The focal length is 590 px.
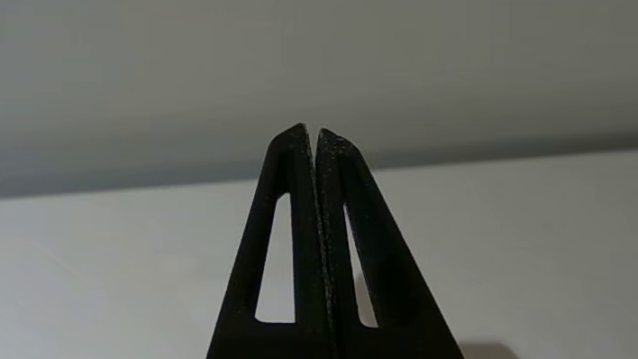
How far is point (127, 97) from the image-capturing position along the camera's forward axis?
284 mm

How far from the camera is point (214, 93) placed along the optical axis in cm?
29.2

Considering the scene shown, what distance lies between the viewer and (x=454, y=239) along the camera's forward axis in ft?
0.988

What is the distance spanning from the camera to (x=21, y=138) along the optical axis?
295 millimetres

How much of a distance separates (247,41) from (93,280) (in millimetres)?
133

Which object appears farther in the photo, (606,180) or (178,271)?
(606,180)

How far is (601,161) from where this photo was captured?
0.343 m

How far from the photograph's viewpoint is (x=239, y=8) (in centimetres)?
25.5

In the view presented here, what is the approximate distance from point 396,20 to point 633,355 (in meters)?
0.183

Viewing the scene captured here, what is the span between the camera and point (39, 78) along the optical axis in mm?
265

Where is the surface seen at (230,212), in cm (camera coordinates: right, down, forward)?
(-4.6, 1.7, 30.0)

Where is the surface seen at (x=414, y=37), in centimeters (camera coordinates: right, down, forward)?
(4.5, -6.8, 28.5)

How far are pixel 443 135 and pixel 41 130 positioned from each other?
22.4cm

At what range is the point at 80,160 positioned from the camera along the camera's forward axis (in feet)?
1.033

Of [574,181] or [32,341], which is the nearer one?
[32,341]

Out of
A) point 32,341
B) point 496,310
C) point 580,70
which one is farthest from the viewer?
point 580,70

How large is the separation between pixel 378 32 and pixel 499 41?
6.4 centimetres

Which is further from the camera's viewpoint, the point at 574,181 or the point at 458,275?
the point at 574,181

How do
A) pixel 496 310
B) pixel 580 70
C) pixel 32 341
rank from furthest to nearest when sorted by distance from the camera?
pixel 580 70, pixel 496 310, pixel 32 341

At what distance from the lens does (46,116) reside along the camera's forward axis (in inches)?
11.22

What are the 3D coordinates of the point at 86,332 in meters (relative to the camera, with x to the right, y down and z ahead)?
(-0.102, 0.067, 0.251)

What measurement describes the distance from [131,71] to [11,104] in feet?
0.207

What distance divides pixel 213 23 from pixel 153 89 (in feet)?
0.163
